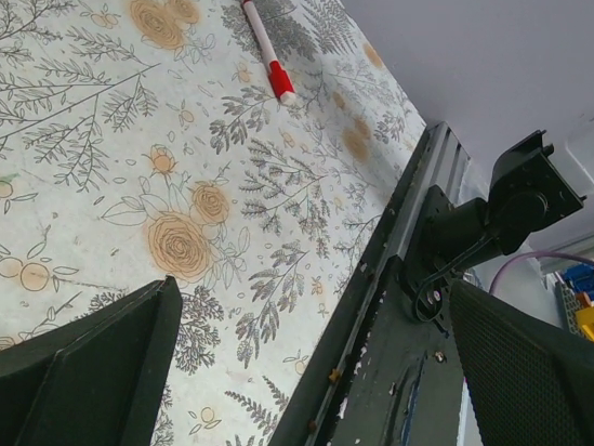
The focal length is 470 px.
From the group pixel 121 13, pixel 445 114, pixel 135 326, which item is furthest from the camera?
pixel 445 114

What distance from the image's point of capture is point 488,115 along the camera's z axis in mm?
709

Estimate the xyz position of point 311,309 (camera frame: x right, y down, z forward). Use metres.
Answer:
(0.010, 0.059, 0.317)

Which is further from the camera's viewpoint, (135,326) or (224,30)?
(224,30)

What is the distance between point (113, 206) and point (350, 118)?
0.310m

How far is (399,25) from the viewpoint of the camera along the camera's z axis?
689 mm

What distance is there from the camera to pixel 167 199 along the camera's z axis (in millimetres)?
272

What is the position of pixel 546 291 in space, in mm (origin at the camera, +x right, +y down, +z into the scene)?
(403, 111, 727)

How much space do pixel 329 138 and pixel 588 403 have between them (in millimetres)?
387

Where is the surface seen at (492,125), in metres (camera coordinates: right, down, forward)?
(0.307, -0.154, 0.716)

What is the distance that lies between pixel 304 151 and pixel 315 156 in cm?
1.4

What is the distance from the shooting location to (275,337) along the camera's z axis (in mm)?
284

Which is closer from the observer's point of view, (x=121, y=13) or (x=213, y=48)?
(x=121, y=13)

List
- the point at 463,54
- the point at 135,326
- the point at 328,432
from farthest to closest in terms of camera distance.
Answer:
1. the point at 463,54
2. the point at 328,432
3. the point at 135,326

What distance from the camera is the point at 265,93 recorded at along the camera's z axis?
0.396 meters

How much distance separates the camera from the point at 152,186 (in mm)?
267

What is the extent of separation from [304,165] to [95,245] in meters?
0.201

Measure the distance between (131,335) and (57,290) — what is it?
11.4cm

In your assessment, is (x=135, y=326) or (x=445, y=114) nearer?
(x=135, y=326)

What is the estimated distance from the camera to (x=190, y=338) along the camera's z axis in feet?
0.794

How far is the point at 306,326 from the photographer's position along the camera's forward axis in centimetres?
30.8

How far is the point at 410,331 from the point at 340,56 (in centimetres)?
33.2

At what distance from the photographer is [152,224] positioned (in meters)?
0.256
